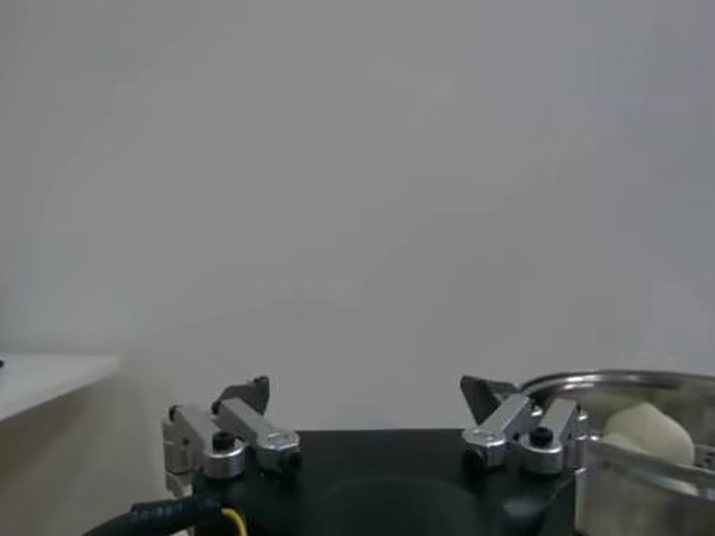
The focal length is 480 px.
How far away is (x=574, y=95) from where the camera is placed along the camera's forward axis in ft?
2.131

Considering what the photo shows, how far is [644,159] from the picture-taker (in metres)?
0.652

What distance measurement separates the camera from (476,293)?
2.143 ft

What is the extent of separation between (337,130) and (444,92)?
15.3cm

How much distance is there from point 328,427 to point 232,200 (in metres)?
0.338

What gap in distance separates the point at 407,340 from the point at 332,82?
36.3 cm

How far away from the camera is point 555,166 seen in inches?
25.65

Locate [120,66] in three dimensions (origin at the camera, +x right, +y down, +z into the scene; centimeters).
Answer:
(-32.7, -27.7, 64.6)

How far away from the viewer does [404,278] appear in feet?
2.138

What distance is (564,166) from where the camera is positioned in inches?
25.65

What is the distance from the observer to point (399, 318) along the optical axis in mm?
653

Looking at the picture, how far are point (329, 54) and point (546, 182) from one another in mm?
340

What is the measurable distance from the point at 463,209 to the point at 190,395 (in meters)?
0.454

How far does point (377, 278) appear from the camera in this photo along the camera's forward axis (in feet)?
2.137

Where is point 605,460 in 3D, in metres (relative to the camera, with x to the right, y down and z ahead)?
(0.160, 0.125, 0.312)

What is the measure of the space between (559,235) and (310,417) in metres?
0.419

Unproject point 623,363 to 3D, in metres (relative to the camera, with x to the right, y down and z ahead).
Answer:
(0.363, 0.130, 0.659)

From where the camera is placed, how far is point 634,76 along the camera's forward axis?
2.130 feet
